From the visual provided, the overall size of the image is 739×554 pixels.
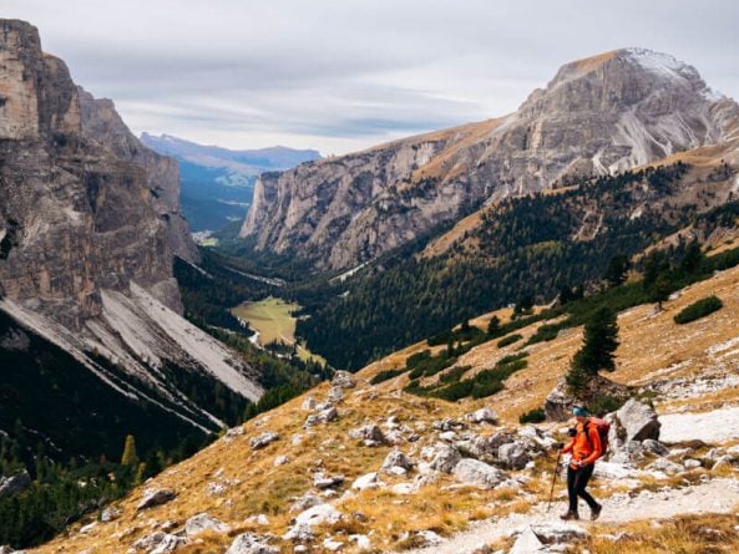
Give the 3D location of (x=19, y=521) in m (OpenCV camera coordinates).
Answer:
(-35.01, 24.51, 52.36)

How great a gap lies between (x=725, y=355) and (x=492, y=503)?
2794 centimetres

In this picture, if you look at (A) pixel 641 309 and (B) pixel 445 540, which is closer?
(B) pixel 445 540

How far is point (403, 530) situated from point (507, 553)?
4.61 m

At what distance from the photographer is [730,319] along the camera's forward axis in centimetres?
4921

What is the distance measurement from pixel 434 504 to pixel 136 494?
32.5 meters

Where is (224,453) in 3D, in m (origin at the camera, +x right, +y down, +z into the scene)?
(-11.52, 13.90, 43.59)

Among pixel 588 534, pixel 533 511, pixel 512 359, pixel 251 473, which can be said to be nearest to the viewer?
pixel 588 534

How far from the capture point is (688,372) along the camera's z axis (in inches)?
1663

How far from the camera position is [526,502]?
21.3m

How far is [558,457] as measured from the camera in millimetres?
26871

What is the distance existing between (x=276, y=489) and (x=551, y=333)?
5572 cm

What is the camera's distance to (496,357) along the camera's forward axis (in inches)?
2954

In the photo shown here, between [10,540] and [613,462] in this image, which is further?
[10,540]

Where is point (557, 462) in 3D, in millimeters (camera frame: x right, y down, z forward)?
(8032, 8272, 27197)

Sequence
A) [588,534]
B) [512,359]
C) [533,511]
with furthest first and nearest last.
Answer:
[512,359], [533,511], [588,534]

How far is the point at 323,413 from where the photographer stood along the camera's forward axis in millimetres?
39128

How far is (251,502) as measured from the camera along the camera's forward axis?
2659 cm

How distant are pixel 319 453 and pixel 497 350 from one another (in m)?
50.6

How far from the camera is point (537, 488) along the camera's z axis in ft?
77.6

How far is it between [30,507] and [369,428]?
152 ft

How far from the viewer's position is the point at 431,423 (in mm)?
35551

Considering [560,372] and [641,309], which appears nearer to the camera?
[560,372]
